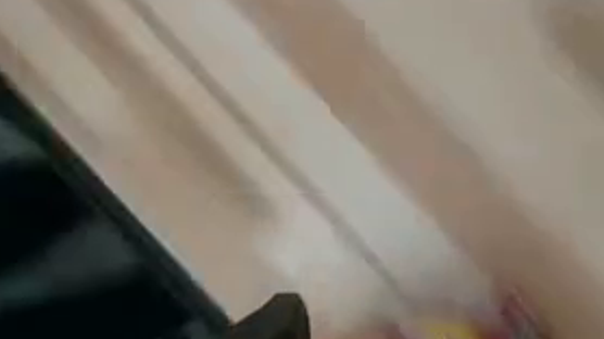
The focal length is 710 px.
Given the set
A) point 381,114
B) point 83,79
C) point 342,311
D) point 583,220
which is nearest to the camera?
point 583,220

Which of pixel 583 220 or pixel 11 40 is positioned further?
pixel 11 40

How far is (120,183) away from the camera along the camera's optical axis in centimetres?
40.1

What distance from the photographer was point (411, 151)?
0.977 feet

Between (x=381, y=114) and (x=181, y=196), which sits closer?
(x=381, y=114)

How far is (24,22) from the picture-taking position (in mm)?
405

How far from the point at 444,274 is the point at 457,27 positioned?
108 mm

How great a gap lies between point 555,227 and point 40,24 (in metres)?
0.286

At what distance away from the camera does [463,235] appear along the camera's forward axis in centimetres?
29.6

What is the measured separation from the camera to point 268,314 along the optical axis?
9.9cm

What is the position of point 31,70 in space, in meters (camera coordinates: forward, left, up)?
(0.414, 0.145, 0.053)

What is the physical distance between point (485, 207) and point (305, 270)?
10.3cm

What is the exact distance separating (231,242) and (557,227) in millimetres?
170

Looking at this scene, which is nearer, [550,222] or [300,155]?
[550,222]

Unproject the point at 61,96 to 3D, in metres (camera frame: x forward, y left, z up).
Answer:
(0.407, 0.127, 0.039)

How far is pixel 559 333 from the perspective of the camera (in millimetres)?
283

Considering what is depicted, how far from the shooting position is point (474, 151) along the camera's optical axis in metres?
0.281

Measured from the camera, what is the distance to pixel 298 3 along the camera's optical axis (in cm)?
30.7

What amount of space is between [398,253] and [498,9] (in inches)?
4.63

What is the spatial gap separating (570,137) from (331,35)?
0.109 metres

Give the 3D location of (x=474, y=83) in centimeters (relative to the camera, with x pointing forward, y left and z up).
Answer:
(27.3, -6.8, 3.4)

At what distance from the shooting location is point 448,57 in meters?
0.276

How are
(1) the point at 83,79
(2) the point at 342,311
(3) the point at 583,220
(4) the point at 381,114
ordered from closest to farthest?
(3) the point at 583,220 → (4) the point at 381,114 → (2) the point at 342,311 → (1) the point at 83,79
